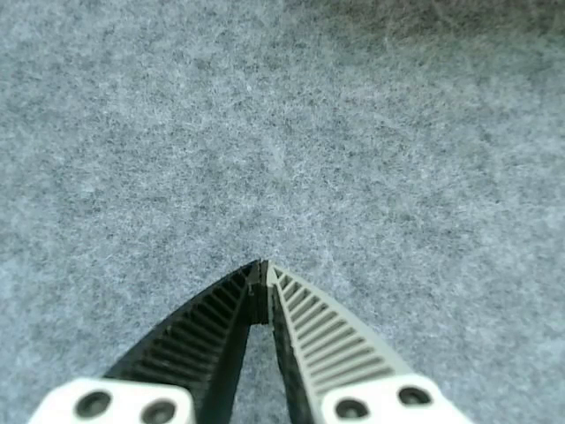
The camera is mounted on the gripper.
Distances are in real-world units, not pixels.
**Question:** How far is it from point (14, 237) over to point (128, 108)? Reply in plain English.
**Answer:** Straight line: 2.1 in.

**Question:** distance from point (115, 216) to point (414, 194)? Reply in plain English.
**Answer:** About 3.7 in, straight-line.

**Question:** What's the depth of point (414, 194) in this frame? Reply in plain English.
**Answer:** 4.9 in, roughly.

